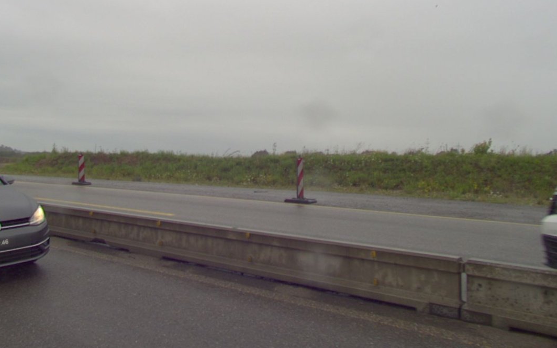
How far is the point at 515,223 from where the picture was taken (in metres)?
10.9

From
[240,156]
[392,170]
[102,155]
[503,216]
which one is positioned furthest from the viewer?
[102,155]

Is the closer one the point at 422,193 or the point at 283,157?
the point at 422,193

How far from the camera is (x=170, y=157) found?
98.8 ft

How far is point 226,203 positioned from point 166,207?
1.70 metres

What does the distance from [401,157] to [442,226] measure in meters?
12.8

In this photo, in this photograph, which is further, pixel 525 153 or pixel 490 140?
pixel 490 140

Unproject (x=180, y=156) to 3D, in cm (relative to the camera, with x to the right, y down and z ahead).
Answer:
(-580, -100, 3031)

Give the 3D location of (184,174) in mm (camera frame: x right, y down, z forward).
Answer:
(-5002, 39, 27466)

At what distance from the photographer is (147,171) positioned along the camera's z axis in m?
29.2

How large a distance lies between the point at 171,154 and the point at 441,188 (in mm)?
17365

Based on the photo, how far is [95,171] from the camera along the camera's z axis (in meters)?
31.4

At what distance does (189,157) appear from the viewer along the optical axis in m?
30.8

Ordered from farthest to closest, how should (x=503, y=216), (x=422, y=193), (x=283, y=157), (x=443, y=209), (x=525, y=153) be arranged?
(x=283, y=157), (x=525, y=153), (x=422, y=193), (x=443, y=209), (x=503, y=216)

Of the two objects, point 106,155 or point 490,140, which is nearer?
point 490,140

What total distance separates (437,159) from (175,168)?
13.6 metres

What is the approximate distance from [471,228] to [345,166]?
13329 millimetres

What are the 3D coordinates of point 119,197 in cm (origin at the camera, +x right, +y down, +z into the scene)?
(-490, 70, 1568)

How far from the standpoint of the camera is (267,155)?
1028 inches

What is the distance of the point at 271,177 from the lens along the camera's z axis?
24.3 metres

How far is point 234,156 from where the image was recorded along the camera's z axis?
32.9 meters

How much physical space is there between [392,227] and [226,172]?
16.8 metres

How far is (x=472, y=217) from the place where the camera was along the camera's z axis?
466 inches
